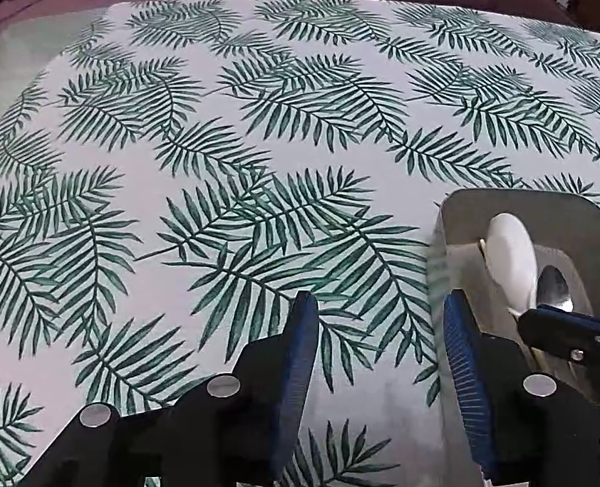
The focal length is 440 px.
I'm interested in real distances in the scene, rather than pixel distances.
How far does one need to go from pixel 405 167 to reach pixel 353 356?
0.17 m

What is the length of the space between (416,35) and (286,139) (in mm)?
283

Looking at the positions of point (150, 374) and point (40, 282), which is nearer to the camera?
point (150, 374)

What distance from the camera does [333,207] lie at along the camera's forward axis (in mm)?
326

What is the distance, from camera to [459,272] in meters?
0.28

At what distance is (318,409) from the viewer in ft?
0.76

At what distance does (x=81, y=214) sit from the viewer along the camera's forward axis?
1.079 ft

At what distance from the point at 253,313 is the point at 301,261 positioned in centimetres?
5.0

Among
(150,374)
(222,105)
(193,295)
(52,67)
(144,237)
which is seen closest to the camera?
(150,374)

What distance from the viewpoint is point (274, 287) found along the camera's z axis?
28.4cm

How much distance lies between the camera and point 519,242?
20.6 cm

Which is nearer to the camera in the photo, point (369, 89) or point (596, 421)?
point (596, 421)

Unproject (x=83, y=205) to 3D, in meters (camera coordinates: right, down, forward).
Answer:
(-0.184, -0.026, 0.336)

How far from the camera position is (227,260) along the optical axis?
299mm

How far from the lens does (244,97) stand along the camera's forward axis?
1.396 feet

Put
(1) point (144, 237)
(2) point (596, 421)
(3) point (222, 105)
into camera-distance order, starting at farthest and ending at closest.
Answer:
(3) point (222, 105) > (1) point (144, 237) > (2) point (596, 421)

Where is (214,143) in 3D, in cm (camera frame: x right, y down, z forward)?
(-7.8, -8.6, 37.7)

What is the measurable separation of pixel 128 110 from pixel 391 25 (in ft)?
1.20

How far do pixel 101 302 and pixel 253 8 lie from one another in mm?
499

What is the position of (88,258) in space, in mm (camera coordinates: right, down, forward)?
(-159, 15, 301)

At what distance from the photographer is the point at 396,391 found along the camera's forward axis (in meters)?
0.23

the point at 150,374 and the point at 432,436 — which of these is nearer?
the point at 432,436

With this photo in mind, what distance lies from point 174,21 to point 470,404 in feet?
2.11
